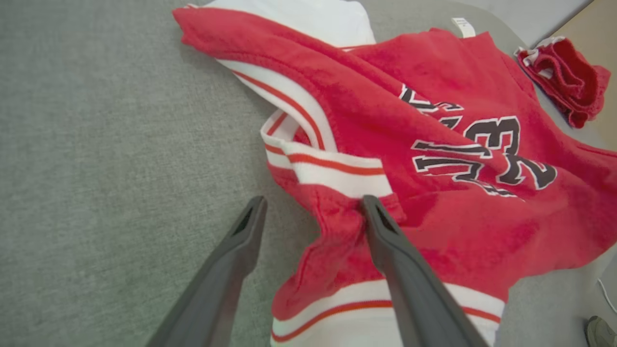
Query: The surface at <355, 34> or the surface at <94, 247>: which one is farther away from the camera?
Result: the surface at <355, 34>
Query: Depth order question: does the surface at <545, 267> come after the surface at <513, 92> going away from the camera? Write 1 for yes and 0 for no.
Result: 0
Query: Which sits in front relative to the camera, the surface at <409, 149> or the surface at <140, 298>?
Result: the surface at <140, 298>
